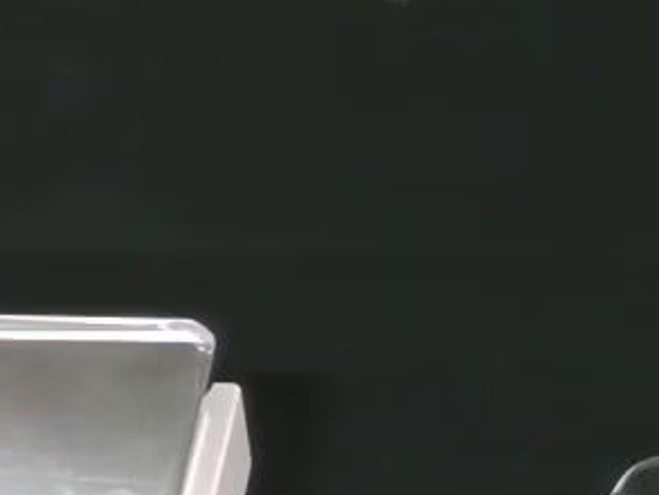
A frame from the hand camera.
> Could you figure out which of the point at <462, 466> and the point at <347, 172> is farther away?
point at <347, 172>
> Estimate the camera's range to the point at <414, 5>. In mm, please. Number only.
954
> Estimate the camera's range to the point at <212, 257>. In mm, please. Number only.
748
> Can you tell how far the point at <178, 300> is from the camera in mm? Number only.
722
> Estimate the distance between the camera and the point at <333, 212>. In mm, please. Number only.
775
